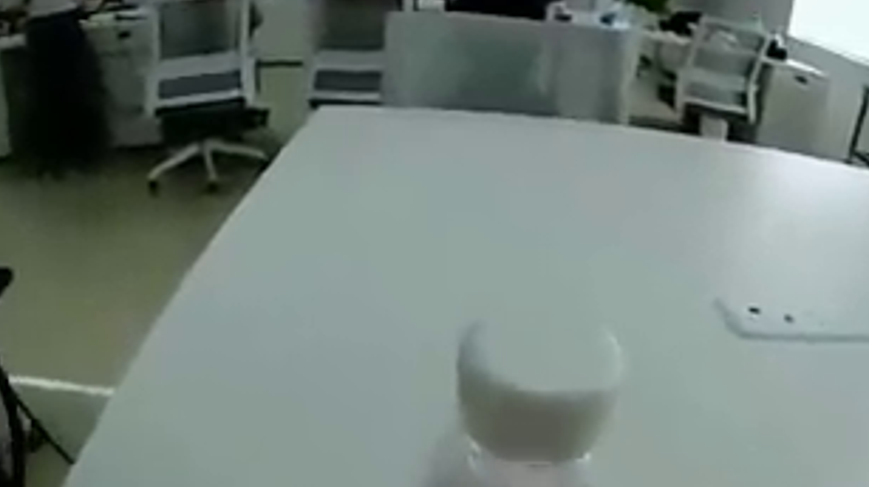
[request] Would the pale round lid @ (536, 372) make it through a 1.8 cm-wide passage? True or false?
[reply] False.
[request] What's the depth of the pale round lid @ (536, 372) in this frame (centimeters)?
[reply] About 10.5 cm.
